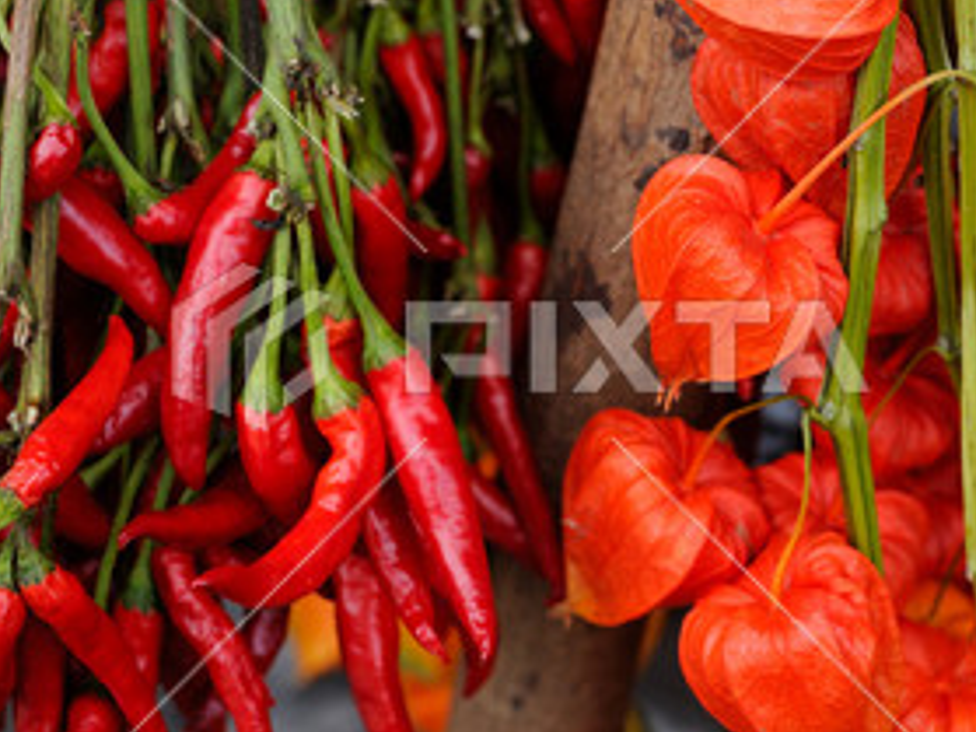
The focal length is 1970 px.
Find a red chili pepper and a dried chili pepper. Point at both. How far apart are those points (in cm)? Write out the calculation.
Red chili pepper: at (439, 495), depth ~ 38.9 cm
Dried chili pepper: at (201, 309), depth ~ 38.2 cm
Offset across the image ~ 5.8 cm
Depth offset = 38.9 - 38.2 = 0.7 cm
Total distance = sqrt(offset across the image**2 + depth offset**2) = sqrt(5.8**2 + 0.7**2) = 5.8 cm
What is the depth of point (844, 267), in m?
0.37
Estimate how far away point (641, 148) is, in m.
0.42
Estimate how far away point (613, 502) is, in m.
0.40
